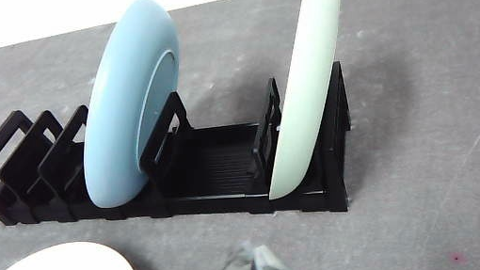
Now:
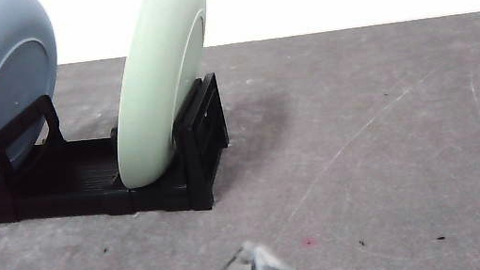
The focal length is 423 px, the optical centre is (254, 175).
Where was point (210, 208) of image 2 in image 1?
[346, 210]
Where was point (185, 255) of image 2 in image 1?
[332, 264]
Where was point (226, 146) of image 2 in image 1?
[349, 129]
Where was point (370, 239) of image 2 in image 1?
out of view
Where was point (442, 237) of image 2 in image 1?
out of view
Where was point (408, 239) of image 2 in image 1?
out of view
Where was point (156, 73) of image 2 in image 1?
[309, 119]
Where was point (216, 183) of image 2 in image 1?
[346, 178]
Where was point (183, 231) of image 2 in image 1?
[324, 237]
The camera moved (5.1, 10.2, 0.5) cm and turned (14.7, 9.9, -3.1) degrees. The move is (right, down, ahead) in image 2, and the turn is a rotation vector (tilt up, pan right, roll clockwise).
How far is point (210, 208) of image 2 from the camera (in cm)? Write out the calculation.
Match in image 1: (346, 210)
Lens distortion: small
With the camera's turn undone = (346, 210) rotated by (-14.7, -9.9, 3.1) degrees = (269, 326)
Shift in y = 326 − 208 = 118 px
Pixels from centre = 326 − 175 = 151 px
Depth = (focal length × move down − pixels from centre × move ahead) ÷ shift = (423 × 10.2 − 151 × 0.5) ÷ 118 = (4314.6 − 75.5) ÷ 118 = 4239.1 ÷ 118 = 35.9 cm
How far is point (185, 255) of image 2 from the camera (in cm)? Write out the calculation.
Match in image 1: (332, 264)
Lens distortion: small
With the camera's turn undone = (332, 264) rotated by (-14.7, -9.9, 3.1) degrees = (253, 387)
Shift in y = 387 − 255 = 132 px
Pixels from centre = 387 − 175 = 212 px
Depth = (focal length × move down − pixels from centre × move ahead) ÷ shift = (423 × 10.2 − 212 × 0.5) ÷ 132 = (4314.6 − 106) ÷ 132 = 4208.6 ÷ 132 = 31.9 cm
